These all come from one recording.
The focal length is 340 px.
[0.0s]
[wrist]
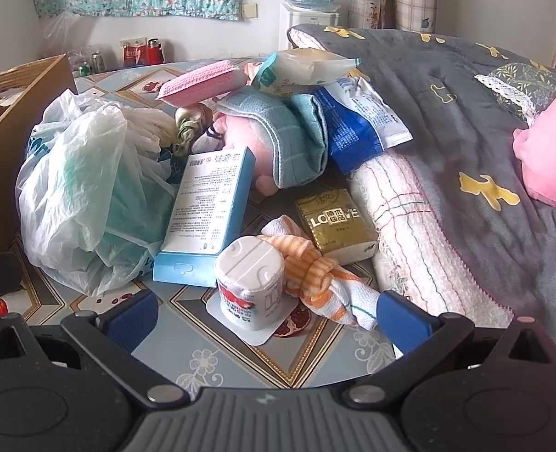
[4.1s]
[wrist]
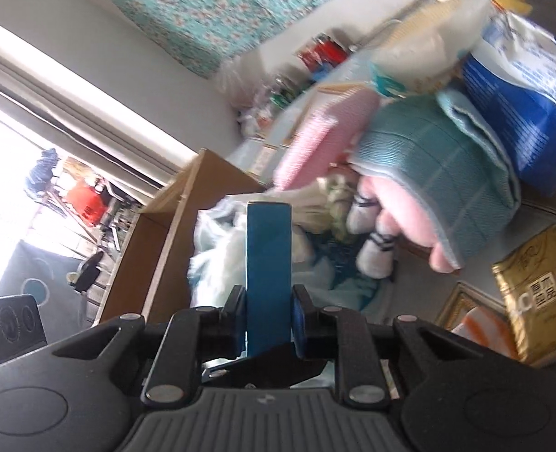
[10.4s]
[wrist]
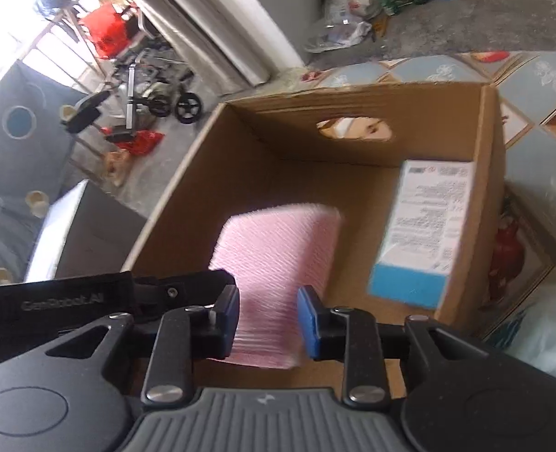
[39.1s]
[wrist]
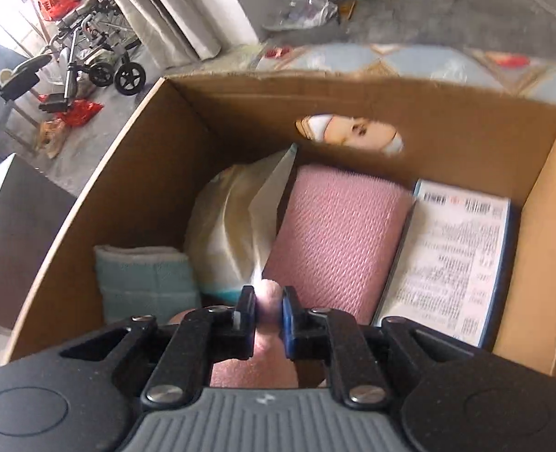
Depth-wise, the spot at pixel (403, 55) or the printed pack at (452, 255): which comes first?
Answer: printed pack at (452, 255)
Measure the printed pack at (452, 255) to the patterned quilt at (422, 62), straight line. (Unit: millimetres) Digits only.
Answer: 252
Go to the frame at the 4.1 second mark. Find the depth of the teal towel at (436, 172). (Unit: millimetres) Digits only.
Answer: 209
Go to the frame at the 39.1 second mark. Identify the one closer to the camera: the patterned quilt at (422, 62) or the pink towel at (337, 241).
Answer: pink towel
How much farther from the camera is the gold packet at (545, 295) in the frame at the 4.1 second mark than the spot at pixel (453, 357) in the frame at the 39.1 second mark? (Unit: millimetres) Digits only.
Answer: 80
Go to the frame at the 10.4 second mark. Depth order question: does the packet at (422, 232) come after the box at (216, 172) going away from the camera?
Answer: No
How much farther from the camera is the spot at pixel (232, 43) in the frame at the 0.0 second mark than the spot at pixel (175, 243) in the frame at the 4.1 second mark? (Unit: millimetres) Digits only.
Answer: 1303
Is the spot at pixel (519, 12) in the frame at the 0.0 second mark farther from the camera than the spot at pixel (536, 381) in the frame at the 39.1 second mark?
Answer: Yes
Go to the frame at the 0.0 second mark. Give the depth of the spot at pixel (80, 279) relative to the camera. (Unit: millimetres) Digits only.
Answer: 299
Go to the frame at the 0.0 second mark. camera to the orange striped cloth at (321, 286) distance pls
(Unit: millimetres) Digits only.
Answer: 274
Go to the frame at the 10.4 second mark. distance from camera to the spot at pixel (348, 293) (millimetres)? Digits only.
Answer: 322
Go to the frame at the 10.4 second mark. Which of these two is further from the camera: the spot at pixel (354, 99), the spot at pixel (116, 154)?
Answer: spot at pixel (116, 154)
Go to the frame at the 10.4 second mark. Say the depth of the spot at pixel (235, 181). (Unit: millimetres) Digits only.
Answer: 407
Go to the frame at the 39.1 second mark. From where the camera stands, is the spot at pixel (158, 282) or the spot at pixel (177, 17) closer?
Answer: spot at pixel (158, 282)
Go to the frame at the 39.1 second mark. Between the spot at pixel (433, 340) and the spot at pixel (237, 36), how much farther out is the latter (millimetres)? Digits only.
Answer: 1198
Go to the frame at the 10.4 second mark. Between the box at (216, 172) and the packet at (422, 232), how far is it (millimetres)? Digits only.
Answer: 236
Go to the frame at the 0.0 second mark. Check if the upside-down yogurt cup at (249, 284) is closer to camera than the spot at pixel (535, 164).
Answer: Yes
